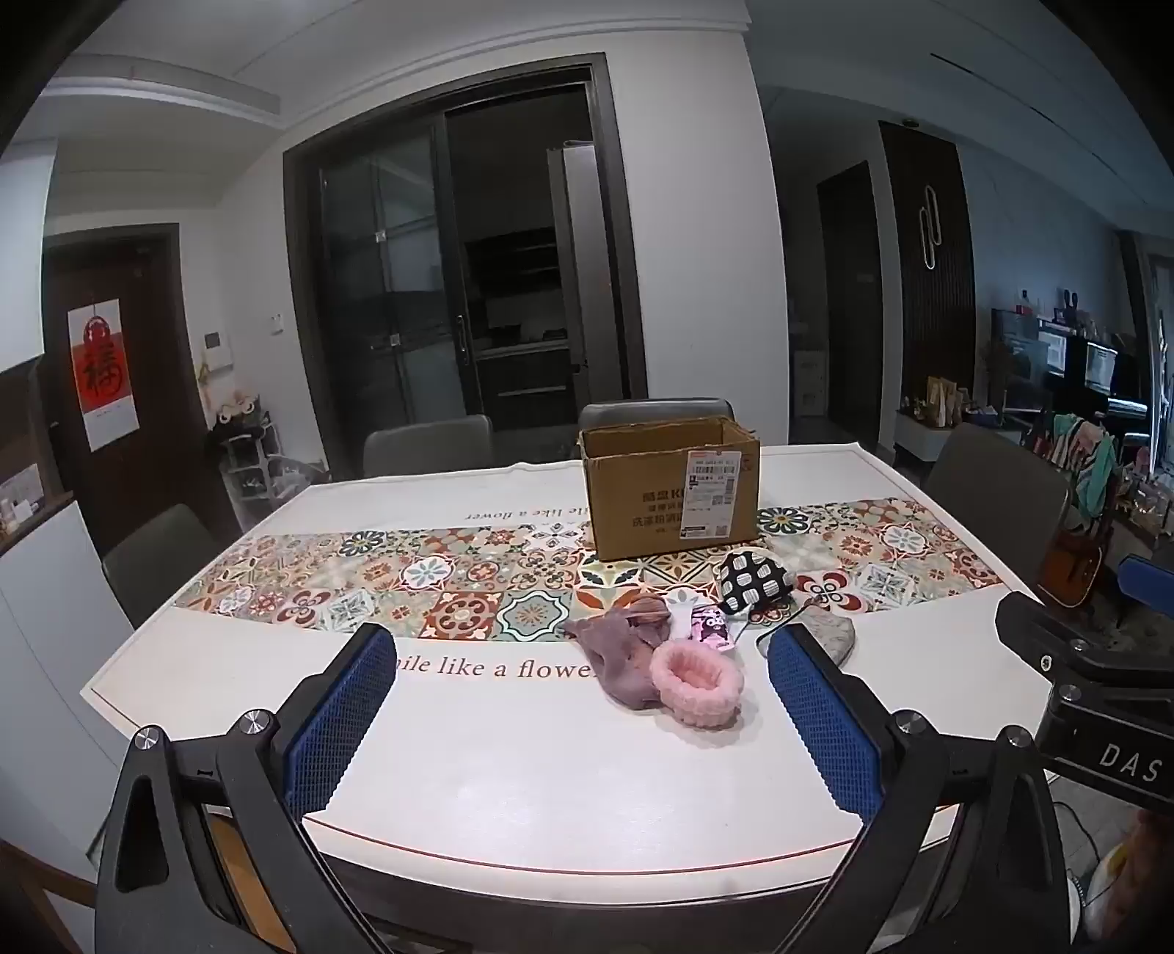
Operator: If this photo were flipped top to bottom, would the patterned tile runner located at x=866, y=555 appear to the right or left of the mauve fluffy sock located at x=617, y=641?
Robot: right
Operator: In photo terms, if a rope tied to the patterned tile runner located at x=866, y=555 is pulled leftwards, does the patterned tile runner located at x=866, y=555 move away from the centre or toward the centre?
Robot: toward the centre
